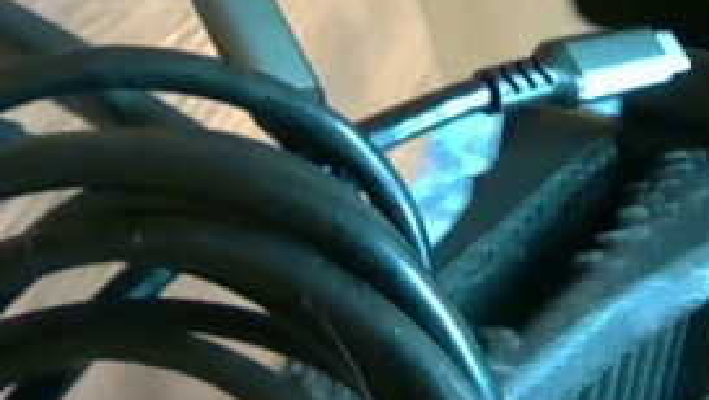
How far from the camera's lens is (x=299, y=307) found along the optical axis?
75 mm

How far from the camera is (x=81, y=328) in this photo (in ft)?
0.27

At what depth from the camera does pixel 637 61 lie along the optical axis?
153mm

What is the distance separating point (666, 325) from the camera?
0.419 ft

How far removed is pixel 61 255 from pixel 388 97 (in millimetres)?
666

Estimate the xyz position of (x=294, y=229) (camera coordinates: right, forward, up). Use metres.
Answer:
(-0.005, 0.074, -0.003)

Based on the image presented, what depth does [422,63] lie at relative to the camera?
0.82 m

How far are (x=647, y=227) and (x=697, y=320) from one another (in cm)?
2.2

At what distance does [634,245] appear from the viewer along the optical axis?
12.9 cm

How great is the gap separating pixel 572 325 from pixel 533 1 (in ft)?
2.43

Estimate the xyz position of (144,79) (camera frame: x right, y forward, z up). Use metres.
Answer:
(-0.022, 0.096, 0.013)

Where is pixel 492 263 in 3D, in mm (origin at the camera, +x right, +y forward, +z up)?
(23, 141, -11)

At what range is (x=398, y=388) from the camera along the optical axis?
0.07 meters

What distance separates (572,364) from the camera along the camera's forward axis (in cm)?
11.8

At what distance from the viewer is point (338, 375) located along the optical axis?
0.261ft

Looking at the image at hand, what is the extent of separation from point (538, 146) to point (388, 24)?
0.61 m

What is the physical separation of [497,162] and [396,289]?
91 mm

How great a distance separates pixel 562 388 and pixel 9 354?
7.0 centimetres
